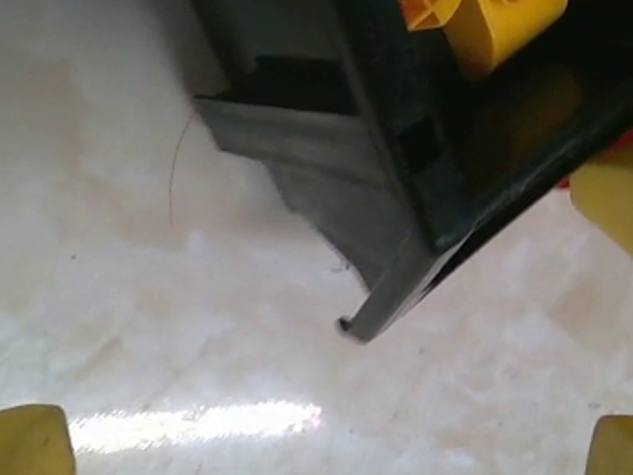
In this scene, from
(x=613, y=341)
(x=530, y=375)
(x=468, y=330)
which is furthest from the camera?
(x=613, y=341)

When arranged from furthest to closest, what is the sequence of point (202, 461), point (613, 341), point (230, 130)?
point (613, 341), point (202, 461), point (230, 130)

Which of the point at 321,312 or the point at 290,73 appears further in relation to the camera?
the point at 321,312

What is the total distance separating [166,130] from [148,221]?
0.02 meters

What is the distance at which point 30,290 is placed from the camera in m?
0.16

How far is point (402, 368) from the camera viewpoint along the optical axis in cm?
22.1

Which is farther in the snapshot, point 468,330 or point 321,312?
point 468,330

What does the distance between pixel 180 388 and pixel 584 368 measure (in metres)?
0.16

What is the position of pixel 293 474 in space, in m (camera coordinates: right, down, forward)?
(-0.006, 0.067, 0.208)

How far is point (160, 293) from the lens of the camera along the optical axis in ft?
0.57

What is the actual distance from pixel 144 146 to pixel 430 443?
0.13 meters

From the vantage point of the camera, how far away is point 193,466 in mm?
190

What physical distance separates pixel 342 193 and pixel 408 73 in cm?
4.4

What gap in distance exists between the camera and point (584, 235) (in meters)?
0.25

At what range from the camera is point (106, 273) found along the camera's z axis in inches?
6.57

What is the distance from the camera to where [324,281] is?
0.20m

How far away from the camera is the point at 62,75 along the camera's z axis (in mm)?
152

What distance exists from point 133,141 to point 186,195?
19mm

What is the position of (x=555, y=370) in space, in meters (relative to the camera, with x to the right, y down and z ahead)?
(0.086, 0.047, 0.260)

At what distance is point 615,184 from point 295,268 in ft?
0.29

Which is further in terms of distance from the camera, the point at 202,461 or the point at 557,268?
the point at 557,268

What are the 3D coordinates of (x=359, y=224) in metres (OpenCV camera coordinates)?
(0.008, -0.003, 0.140)

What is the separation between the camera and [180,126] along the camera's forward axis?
0.17 m
